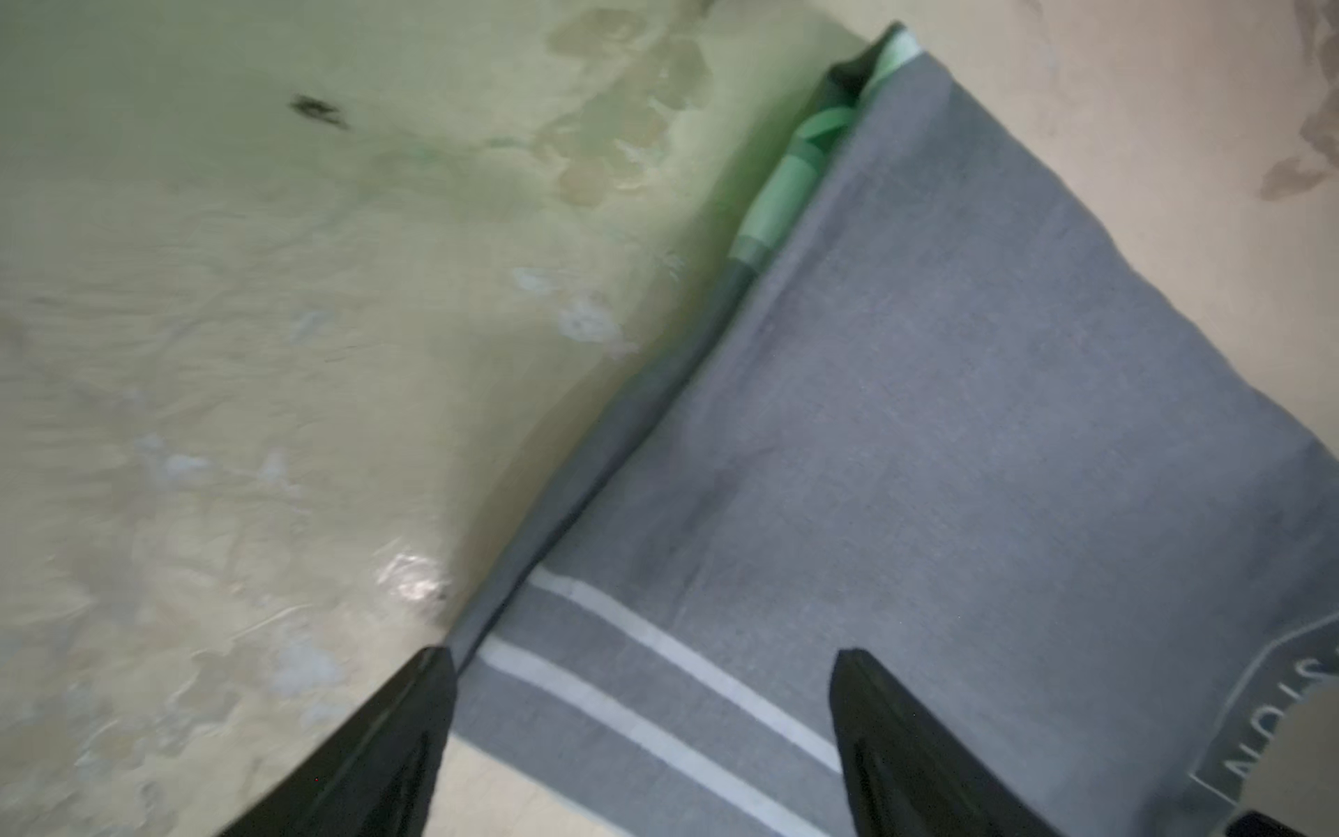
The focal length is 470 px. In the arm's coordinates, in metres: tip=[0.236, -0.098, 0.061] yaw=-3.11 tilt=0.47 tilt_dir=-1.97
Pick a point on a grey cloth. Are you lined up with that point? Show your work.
Grey cloth: at (964, 469)
Spot straight below the gripper: (622, 584)
Error right in the picture ≈ 0.115 m
Error up in the picture ≈ 0.028 m
Picture right, in the arm's axes = (cos(yaw), sin(yaw)) = (cos(-3.11), sin(-3.11)) = (-1.000, -0.032)
Picture up, in the arm's axes = (-sin(yaw), cos(yaw)) = (0.032, -1.000)
Move = error right × picture right + error up × picture up = 0.115 × (-1.000, -0.032) + 0.028 × (0.032, -1.000) = (-0.114, -0.032) m
Target = tip + move = (0.236, -0.098) + (-0.114, -0.032) = (0.122, -0.130) m
Length of the move = √((-0.114)² + (-0.032)²) = 0.118 m
Lined up (within 0.02 m)? 0.118 ≥ 0.02, so no
